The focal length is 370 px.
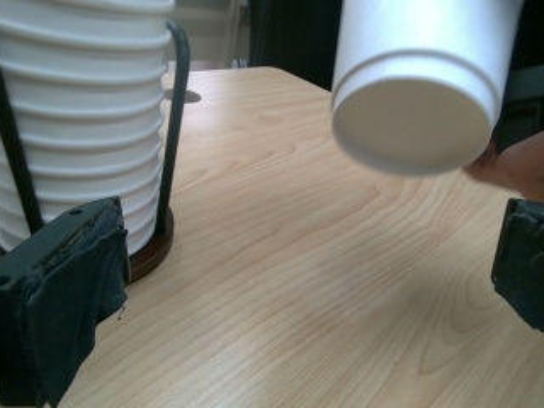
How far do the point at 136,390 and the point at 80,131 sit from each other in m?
0.114

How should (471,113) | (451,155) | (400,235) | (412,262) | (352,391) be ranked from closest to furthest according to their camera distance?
(471,113) < (451,155) < (352,391) < (412,262) < (400,235)

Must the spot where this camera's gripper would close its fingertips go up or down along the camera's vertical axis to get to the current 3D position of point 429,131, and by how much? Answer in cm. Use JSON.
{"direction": "up", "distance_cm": 3.5}

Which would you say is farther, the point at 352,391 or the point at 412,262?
the point at 412,262

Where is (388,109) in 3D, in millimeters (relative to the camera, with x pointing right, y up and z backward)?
(43, 35, -136)

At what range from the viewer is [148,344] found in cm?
18.0

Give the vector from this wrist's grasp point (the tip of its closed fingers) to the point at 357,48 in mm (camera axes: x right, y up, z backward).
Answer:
(22, 65, -22)

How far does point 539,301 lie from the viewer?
0.258 feet

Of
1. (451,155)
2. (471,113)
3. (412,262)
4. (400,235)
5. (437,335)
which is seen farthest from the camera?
(400,235)

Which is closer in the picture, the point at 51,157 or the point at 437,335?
the point at 51,157

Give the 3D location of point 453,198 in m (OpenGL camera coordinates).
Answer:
(0.182, 0.006, -0.370)

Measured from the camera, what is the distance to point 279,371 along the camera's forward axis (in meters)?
0.181

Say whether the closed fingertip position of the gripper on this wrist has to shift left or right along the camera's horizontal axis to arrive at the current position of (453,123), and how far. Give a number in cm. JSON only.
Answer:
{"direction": "right", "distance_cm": 5.7}

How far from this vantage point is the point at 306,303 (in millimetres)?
220

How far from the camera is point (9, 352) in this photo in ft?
0.190

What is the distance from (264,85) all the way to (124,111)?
0.431 meters

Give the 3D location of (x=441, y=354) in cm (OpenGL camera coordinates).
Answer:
(9.5, -8.5, -20.7)

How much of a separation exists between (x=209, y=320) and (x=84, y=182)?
0.309ft

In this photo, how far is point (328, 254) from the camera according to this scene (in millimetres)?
262

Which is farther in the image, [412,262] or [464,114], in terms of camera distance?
[412,262]

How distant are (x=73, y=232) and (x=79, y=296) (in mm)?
12

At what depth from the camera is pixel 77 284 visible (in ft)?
0.227

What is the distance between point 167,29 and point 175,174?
0.155 m

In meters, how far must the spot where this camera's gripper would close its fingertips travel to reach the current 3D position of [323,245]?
0.160

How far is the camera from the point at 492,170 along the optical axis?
19.3cm

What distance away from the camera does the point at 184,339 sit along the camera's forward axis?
18.5 centimetres

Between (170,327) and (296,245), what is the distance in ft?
0.351
